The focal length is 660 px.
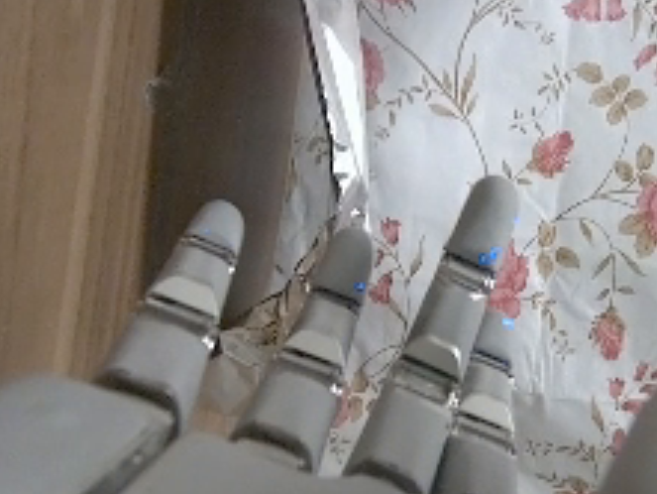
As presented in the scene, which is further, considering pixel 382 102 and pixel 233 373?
pixel 382 102

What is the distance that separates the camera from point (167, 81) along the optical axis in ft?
1.159

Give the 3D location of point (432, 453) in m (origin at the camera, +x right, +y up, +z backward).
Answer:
(0.020, -0.036, -0.120)

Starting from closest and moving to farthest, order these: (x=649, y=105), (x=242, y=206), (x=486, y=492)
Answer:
(x=486, y=492) → (x=242, y=206) → (x=649, y=105)

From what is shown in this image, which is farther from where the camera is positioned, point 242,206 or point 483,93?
point 483,93

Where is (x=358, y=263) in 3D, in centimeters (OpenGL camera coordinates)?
(0.9, -0.5, -17.4)

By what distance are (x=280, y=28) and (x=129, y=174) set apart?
0.800 feet

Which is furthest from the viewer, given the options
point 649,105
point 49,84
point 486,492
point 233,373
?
point 649,105

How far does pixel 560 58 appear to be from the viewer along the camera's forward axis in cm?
61.0

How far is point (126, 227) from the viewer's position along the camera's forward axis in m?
0.333

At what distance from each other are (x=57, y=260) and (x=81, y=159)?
38 mm

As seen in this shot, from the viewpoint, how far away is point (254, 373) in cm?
35.7

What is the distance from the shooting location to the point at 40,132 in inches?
10.18

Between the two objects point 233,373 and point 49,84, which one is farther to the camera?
point 233,373

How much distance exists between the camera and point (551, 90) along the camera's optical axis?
613 millimetres

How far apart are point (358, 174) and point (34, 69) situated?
0.131 m

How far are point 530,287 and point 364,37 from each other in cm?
26.3

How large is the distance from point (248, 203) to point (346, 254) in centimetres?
34.7

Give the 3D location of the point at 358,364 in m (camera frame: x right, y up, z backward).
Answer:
(0.033, -0.108, -0.642)

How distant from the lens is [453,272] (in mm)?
153

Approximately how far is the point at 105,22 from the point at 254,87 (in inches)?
7.95

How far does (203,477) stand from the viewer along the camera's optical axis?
78 mm

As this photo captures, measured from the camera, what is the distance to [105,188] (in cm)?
30.8
